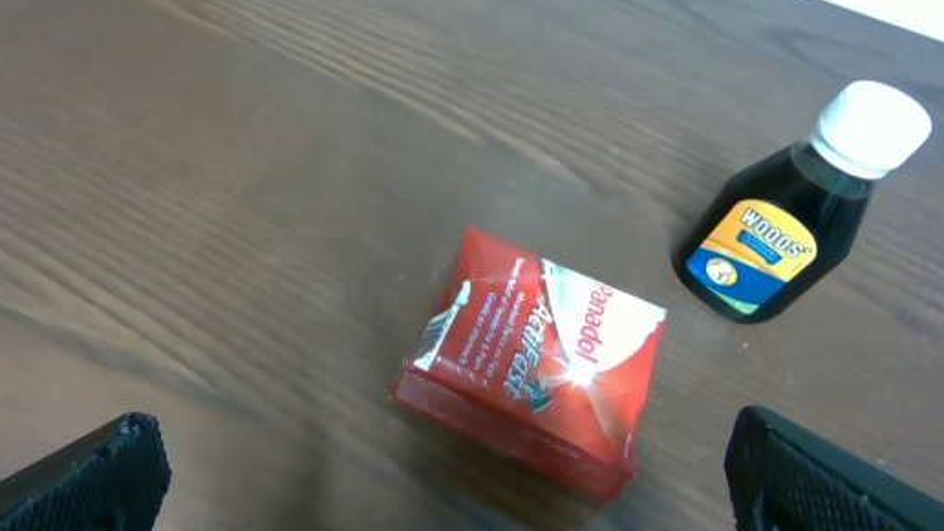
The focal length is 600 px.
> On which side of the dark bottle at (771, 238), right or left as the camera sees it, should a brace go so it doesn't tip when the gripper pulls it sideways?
left
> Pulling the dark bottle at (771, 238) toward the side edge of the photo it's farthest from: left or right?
left
